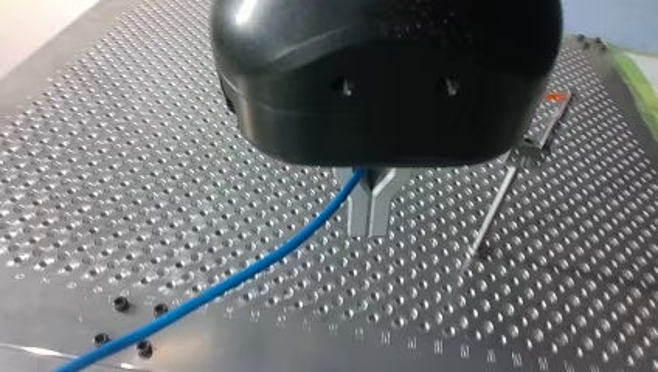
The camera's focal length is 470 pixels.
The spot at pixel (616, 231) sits 47 centimetres from the camera.
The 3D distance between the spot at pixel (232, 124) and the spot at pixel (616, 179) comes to 44 centimetres.
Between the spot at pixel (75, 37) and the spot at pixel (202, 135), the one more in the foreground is the spot at pixel (202, 135).
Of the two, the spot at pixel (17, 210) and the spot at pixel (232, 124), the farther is the spot at pixel (232, 124).
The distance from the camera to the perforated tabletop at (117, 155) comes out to 47 centimetres.
